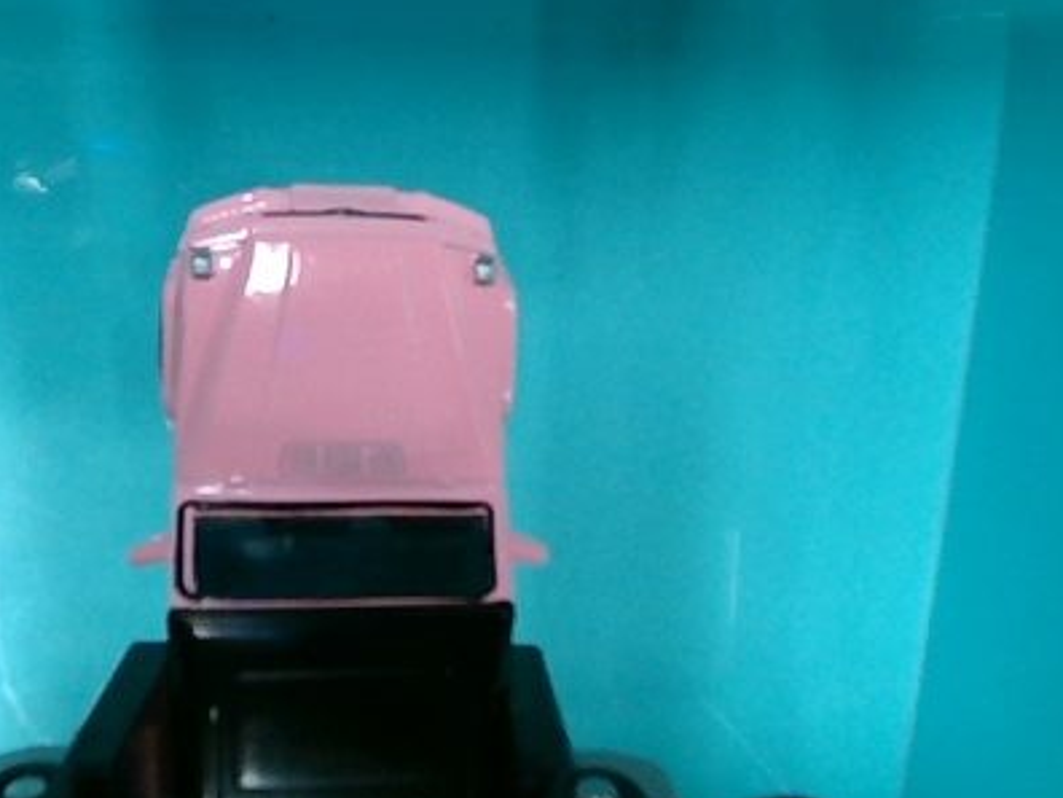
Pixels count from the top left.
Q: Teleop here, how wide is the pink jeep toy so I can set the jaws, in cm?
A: 5.2 cm
